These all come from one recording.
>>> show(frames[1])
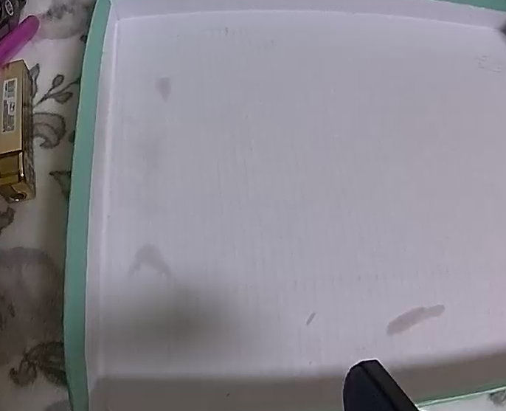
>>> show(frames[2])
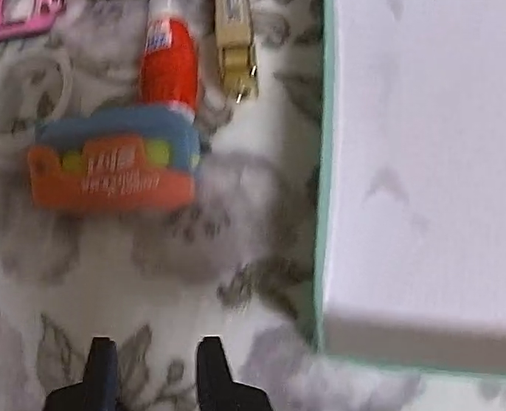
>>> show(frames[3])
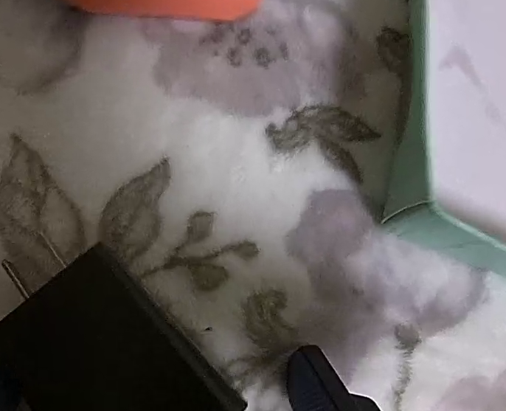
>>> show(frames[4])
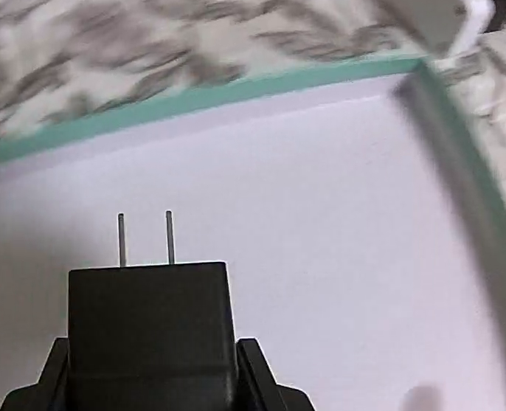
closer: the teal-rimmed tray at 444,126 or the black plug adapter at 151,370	The black plug adapter.
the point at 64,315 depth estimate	19 cm.
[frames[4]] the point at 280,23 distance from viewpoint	28 cm.
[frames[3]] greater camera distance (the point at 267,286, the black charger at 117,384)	The point at 267,286.
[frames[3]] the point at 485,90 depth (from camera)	15 cm.
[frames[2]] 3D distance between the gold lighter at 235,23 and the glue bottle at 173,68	3 cm.
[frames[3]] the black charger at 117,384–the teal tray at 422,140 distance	9 cm.
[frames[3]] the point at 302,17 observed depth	14 cm.
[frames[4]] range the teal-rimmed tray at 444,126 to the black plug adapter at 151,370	21 cm.
